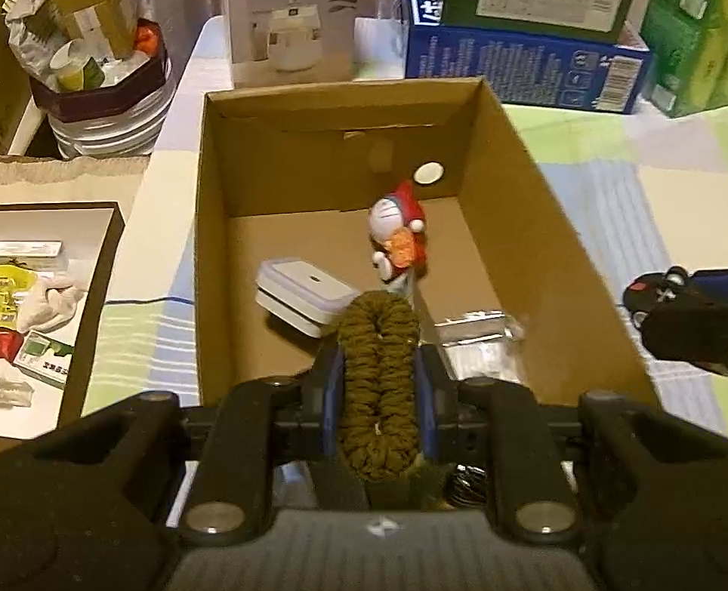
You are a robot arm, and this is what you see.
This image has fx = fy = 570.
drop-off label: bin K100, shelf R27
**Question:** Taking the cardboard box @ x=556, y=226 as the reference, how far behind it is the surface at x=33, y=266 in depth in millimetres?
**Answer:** The surface at x=33, y=266 sits 395 millimeters further back.

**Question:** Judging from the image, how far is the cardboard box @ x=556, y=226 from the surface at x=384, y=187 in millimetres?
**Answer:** Just about 178 millimeters.

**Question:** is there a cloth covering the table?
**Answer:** Yes, a pastel-coloured cloth covers the table.

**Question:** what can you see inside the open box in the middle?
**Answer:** There's a red and white figurine, a white rounded case, a small white disc, a clear plastic packet and a black coiled cable.

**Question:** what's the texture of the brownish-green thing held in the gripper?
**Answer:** chunky, knitted or braided yarn

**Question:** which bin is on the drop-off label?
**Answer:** The label says bin K100.

